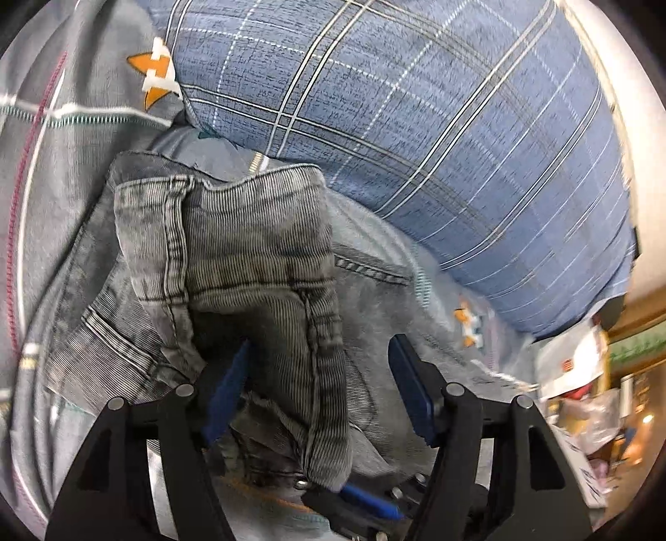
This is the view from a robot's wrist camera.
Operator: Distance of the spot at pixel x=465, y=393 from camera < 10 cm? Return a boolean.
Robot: True
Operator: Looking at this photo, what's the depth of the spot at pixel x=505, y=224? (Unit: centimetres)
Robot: Depth: 29.2 cm.
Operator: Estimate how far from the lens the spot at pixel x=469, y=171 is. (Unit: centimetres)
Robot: That's 24.7 cm.
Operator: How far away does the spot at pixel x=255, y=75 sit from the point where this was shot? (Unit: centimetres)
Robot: 18.8 cm from the camera.
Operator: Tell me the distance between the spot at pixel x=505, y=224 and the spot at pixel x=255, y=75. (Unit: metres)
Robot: I get 0.362 m.
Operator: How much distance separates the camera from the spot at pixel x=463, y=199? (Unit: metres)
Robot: I'd say 0.274 m.
